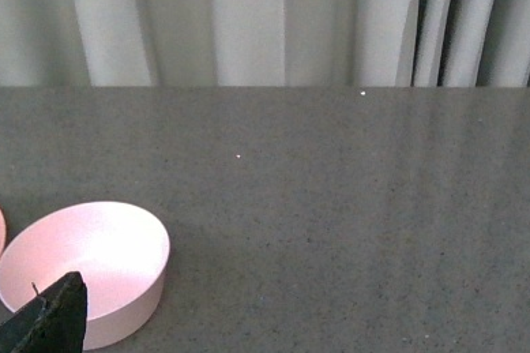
- fingertips → the bowl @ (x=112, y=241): 37.0 cm
